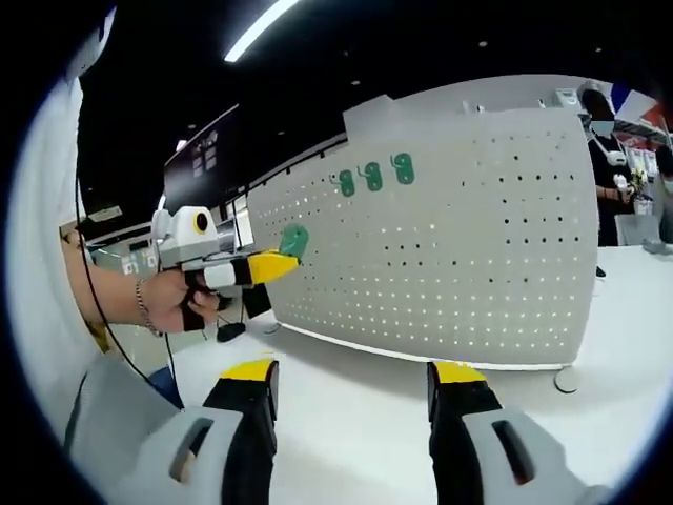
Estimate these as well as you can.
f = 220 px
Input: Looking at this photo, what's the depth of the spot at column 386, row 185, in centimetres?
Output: 31.3
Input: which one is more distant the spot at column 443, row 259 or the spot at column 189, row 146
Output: spot at column 189, row 146
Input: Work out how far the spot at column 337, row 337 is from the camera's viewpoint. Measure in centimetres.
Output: 47.0
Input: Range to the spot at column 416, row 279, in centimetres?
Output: 32.4
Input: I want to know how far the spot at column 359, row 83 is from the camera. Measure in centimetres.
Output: 219.7
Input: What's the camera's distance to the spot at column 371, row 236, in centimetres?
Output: 35.3
